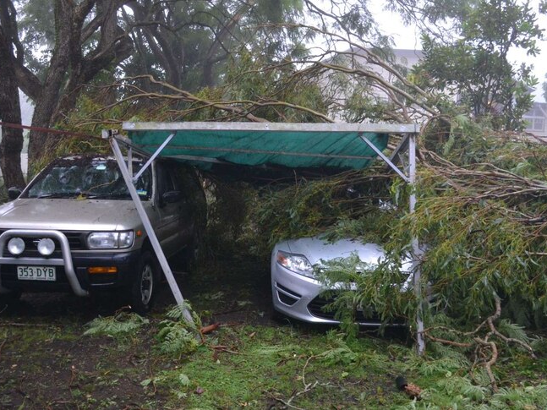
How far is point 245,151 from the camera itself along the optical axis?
264 inches

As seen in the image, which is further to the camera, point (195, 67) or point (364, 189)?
point (195, 67)

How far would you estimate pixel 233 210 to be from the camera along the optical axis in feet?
28.0

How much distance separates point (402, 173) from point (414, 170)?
0.31 m

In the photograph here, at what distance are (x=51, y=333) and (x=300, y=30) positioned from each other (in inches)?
328

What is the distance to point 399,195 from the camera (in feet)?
17.8

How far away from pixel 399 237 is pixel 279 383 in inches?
61.2

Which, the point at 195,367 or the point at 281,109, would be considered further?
the point at 281,109

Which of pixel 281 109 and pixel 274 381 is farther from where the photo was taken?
pixel 281 109

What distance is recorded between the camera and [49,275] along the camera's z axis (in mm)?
5580

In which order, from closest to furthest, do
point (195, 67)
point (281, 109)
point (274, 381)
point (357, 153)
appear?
1. point (274, 381)
2. point (357, 153)
3. point (281, 109)
4. point (195, 67)

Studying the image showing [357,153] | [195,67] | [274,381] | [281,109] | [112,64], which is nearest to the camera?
[274,381]

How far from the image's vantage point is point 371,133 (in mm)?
5565

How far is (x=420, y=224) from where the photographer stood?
4.76 metres

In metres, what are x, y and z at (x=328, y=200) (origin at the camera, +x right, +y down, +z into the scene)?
(0.60, -0.05, 6.48)

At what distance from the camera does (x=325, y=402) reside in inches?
164

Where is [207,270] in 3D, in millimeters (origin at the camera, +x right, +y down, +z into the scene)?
(-920, 910, 8396)

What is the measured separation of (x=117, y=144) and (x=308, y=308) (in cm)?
241

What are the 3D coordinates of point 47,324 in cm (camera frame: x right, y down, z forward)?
(-219, 116, 589)

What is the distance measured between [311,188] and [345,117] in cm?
196

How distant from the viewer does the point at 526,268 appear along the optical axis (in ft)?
15.2

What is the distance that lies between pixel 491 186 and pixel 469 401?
2217 mm

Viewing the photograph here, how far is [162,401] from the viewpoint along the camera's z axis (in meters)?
4.15
